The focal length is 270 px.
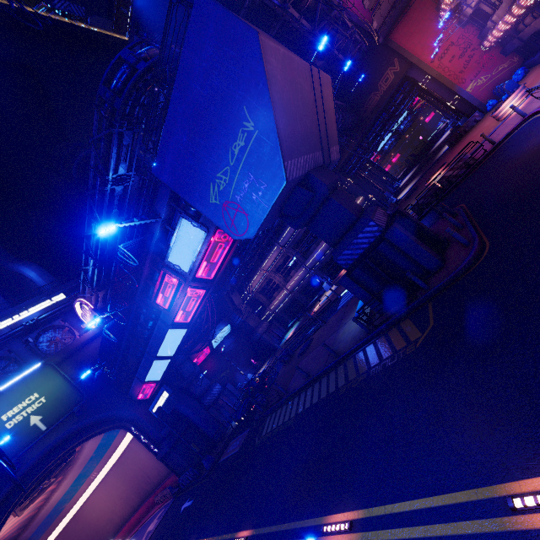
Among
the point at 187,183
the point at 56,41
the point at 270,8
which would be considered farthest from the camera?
the point at 56,41

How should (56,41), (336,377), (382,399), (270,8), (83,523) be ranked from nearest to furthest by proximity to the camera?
(382,399) < (336,377) < (270,8) < (83,523) < (56,41)

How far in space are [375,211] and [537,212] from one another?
6.20 m

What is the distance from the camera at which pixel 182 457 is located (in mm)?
26781

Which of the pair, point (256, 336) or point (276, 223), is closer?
point (276, 223)

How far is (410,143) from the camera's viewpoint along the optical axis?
73.4 m

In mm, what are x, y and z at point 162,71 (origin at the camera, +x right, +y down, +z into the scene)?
(-8660, -15995, 21734)

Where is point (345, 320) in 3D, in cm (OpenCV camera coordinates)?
(529, 352, 1891)

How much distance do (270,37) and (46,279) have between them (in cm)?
4045

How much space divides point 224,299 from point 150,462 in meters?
22.0

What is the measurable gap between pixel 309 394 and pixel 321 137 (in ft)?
47.4

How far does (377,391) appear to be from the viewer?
9781 mm

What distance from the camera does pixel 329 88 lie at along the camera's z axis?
1673 centimetres

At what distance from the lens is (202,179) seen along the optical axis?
12414 millimetres

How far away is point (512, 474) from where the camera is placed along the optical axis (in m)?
4.57

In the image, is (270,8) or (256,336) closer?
(270,8)

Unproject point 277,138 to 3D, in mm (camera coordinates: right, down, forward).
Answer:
(271, -4962, 10211)

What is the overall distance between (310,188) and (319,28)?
1297 cm

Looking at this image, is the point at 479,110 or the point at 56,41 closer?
the point at 479,110

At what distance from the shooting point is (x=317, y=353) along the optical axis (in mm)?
19156

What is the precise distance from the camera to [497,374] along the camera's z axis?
6.13m

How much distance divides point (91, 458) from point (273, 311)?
30.1 metres

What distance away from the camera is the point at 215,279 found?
54.8ft
